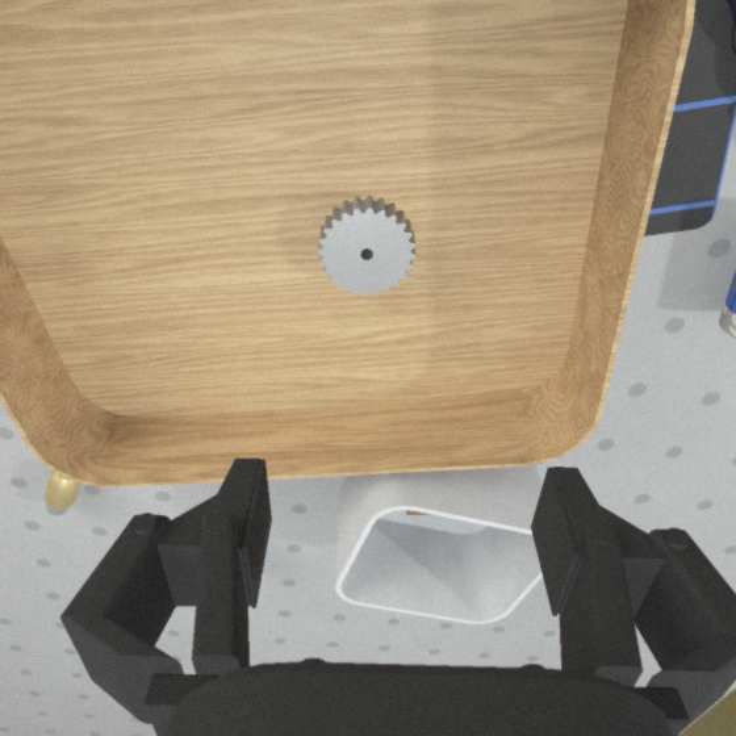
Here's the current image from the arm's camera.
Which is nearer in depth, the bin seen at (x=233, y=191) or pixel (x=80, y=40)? Pixel (x=80, y=40), it seems.
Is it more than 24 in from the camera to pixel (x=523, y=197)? No
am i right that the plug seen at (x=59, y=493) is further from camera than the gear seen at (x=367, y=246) Yes
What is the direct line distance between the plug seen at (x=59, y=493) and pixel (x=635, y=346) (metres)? Close to 0.384 m.
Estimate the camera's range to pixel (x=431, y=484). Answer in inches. It's about 14.0 in away.
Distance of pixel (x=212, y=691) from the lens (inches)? I'd estimate 3.5 in.
